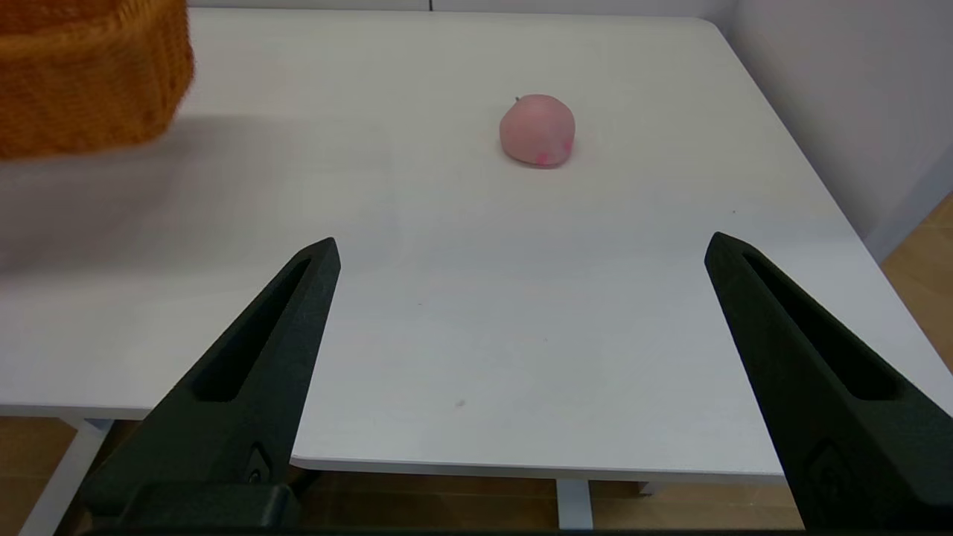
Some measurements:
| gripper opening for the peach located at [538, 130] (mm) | 64 |
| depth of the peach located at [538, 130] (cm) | 40 |
